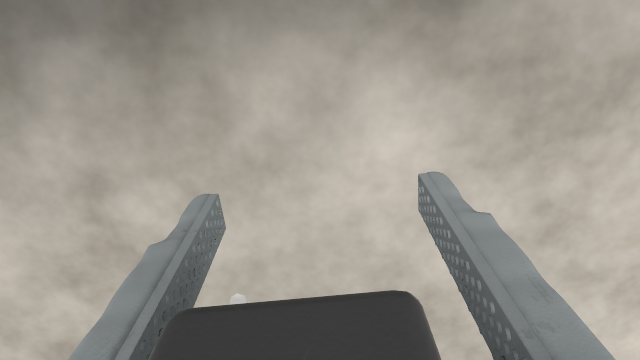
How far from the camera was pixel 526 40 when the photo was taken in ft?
2.04

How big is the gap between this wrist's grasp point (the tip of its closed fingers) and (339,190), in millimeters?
551

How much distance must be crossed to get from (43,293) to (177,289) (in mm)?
871

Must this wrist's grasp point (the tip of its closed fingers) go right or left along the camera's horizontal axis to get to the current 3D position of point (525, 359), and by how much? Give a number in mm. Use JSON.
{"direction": "right", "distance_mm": 40}

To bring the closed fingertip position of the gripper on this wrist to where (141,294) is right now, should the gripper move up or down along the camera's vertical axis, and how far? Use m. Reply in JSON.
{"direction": "down", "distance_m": 0.021}

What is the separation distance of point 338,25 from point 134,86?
335 mm

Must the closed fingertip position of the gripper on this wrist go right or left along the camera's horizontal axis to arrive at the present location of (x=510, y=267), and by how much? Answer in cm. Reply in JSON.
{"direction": "right", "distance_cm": 4.8}

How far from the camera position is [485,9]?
1.983 feet

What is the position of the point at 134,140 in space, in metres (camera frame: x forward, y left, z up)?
(0.679, 0.310, 0.066)

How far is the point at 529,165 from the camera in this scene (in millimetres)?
703

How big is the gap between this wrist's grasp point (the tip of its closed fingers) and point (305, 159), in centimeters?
52.9

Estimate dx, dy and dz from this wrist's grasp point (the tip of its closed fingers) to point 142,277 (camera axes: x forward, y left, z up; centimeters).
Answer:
(-5.5, 4.9, -1.8)

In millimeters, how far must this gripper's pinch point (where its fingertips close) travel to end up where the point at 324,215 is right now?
572

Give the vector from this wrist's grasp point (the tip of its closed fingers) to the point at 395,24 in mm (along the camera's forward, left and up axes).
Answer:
(443, -114, 243)

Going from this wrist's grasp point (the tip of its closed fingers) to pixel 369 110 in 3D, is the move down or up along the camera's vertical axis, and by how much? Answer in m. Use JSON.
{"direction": "up", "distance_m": 0.122}

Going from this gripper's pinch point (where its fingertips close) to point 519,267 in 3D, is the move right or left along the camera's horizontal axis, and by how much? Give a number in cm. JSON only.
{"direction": "right", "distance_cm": 5.0}

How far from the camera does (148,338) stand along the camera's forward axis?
9.6 centimetres

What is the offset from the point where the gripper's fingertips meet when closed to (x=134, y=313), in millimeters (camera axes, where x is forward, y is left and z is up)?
(-69, 45, -24)

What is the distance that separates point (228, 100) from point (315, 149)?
0.16 m

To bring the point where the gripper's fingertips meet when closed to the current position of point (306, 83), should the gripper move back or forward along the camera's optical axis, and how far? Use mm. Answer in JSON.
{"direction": "forward", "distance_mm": 476}
